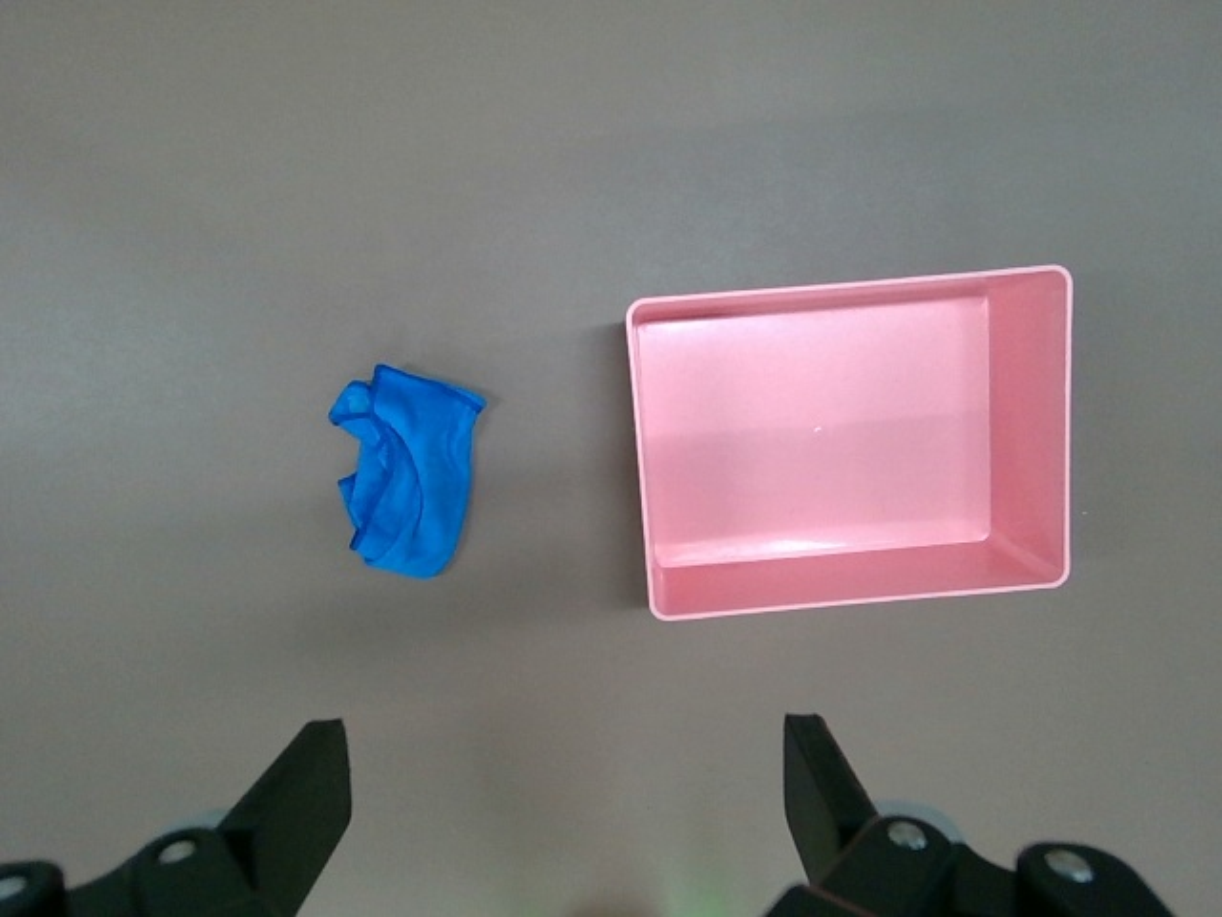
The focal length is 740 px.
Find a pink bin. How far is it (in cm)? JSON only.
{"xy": [850, 440], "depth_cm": 63.6}
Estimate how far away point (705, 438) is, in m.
0.637
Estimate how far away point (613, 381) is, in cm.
63.0
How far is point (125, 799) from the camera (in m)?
0.690
